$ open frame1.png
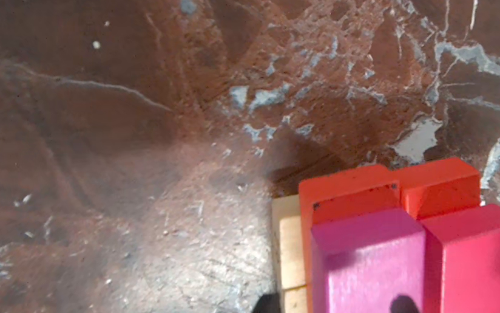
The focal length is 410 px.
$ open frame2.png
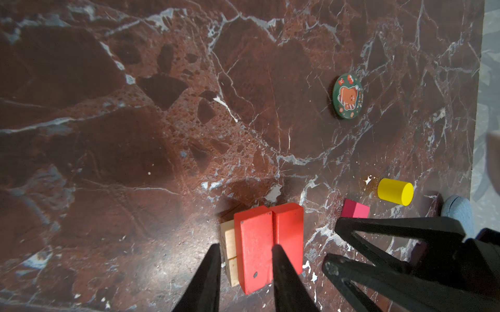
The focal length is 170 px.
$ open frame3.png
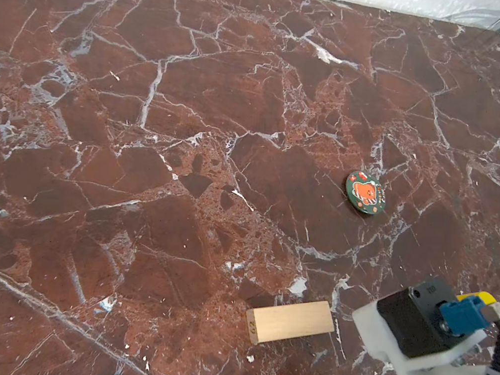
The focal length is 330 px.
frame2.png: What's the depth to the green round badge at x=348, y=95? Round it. About 20 cm
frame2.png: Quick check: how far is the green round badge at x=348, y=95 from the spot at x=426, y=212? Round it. About 31 cm
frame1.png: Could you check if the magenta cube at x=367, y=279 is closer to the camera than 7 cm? No
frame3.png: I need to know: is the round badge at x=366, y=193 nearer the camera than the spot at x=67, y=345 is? No
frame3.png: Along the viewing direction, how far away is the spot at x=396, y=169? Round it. About 45 cm
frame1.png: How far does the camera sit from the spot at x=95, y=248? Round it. About 15 cm
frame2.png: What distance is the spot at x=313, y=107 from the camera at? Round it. About 19 cm
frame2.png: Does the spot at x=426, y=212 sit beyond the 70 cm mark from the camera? No
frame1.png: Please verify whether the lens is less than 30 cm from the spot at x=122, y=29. Yes
